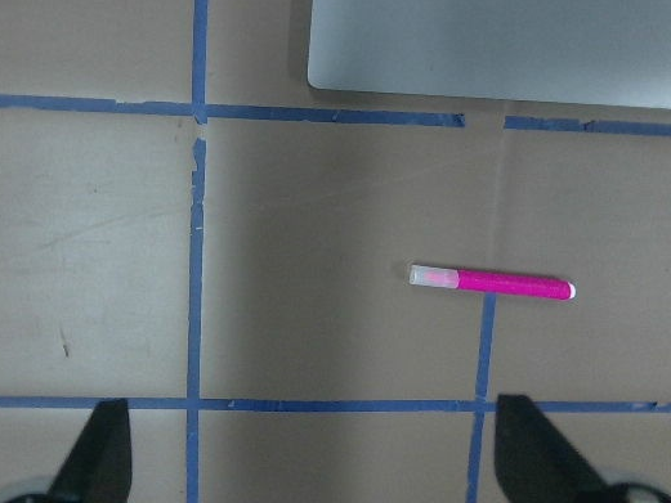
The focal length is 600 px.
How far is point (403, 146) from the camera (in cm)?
46.5
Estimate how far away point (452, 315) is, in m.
0.490
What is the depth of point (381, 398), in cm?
49.9
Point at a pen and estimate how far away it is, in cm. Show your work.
Location: (492, 283)
Endpoints: (408, 274), (576, 291)
Size in pixels = sqrt((576 - 408)^2 + (291 - 274)^2) = 169 px
Physical size ≈ 13.6 cm
Depth = focal length * physical size / size in pixels = 600 * 13.6 / 169 = 48.3 cm
